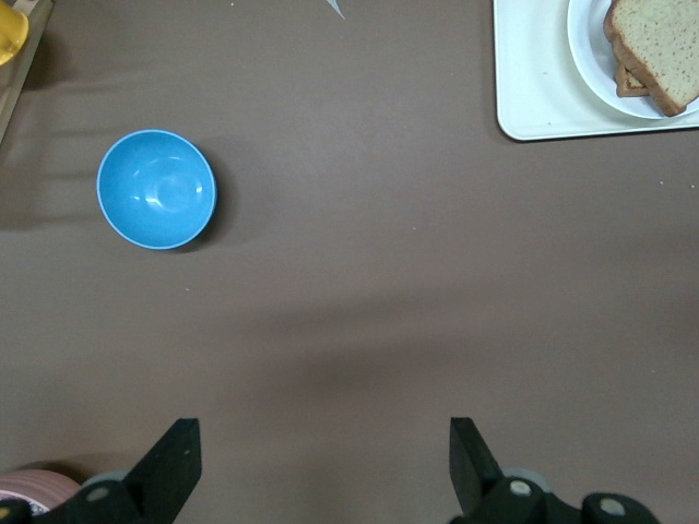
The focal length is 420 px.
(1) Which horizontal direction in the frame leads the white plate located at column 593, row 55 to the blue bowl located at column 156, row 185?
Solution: Left
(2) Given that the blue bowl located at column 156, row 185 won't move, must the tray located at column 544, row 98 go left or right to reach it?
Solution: Left
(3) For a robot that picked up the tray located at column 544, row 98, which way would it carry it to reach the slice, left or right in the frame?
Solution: Right
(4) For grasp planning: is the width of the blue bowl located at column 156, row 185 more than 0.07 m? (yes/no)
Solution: Yes
